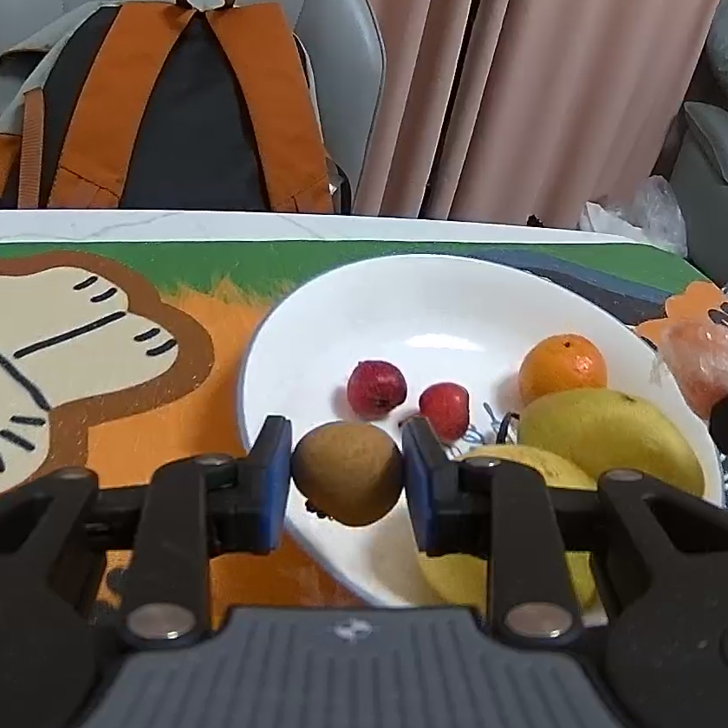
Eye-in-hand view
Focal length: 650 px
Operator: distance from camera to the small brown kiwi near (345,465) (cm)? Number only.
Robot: 12.4
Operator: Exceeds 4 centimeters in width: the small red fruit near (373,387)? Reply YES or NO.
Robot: NO.
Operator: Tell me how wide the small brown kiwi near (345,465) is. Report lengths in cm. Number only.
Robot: 2.1
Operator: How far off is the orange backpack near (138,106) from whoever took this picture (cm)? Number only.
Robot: 57.1
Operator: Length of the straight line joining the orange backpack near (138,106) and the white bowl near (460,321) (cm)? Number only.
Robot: 40.1
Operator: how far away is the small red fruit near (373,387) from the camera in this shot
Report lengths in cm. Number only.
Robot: 26.8
